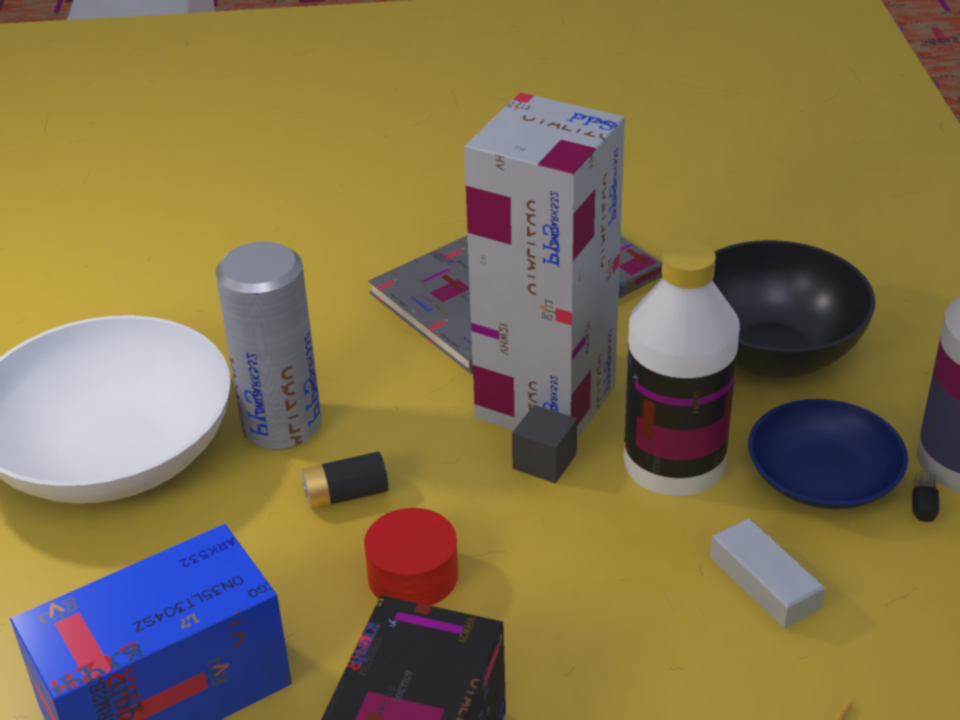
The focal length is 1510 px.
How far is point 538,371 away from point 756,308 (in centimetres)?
21.0

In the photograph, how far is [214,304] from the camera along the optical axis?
1114 millimetres

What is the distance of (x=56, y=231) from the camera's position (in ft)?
3.922

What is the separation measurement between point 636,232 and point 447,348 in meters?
0.205

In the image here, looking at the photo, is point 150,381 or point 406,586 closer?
point 406,586

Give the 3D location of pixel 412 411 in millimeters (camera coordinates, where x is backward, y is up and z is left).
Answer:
(-1013, -35, 45)

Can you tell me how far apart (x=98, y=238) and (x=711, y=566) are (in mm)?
569

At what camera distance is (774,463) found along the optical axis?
0.955m

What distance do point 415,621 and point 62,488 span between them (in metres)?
0.257

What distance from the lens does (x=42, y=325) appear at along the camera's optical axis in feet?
3.607

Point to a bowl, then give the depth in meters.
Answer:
[792,305], 1.076 meters

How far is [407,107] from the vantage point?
1.335 metres

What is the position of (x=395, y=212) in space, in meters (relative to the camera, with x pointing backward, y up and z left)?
(-1.203, 0.118, 0.067)

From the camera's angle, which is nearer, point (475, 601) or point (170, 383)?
point (475, 601)

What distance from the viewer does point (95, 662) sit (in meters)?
0.756

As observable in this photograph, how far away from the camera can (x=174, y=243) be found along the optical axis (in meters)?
1.178

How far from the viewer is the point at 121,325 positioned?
1.026 meters

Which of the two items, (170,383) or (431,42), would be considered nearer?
(170,383)
